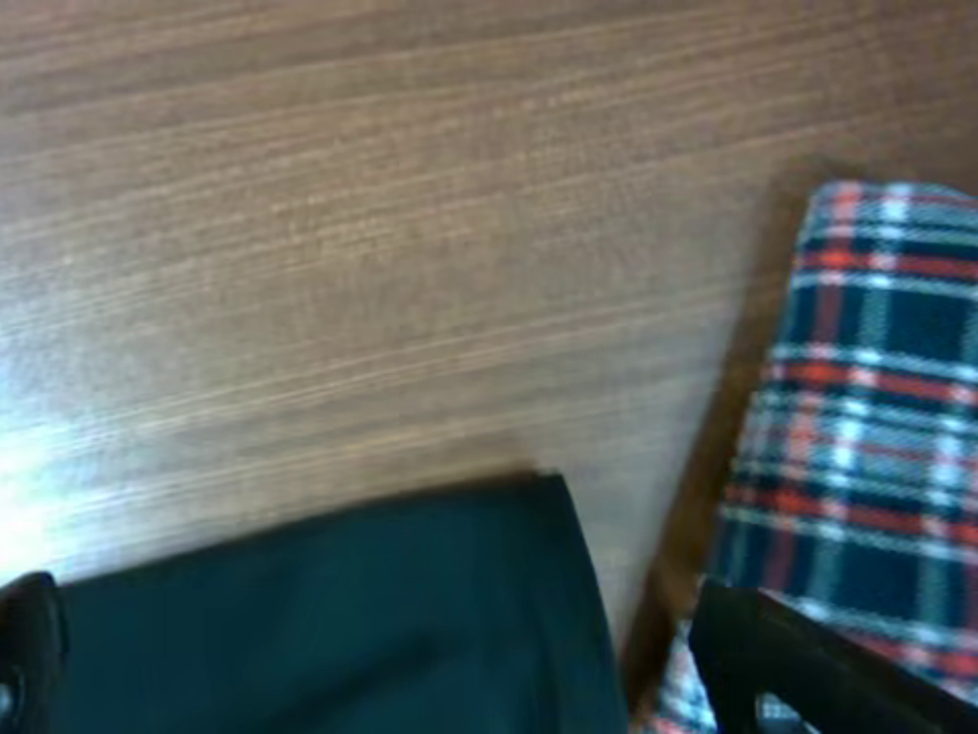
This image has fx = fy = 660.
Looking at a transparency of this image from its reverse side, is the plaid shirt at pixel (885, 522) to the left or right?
left
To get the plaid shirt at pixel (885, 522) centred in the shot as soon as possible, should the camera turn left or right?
right
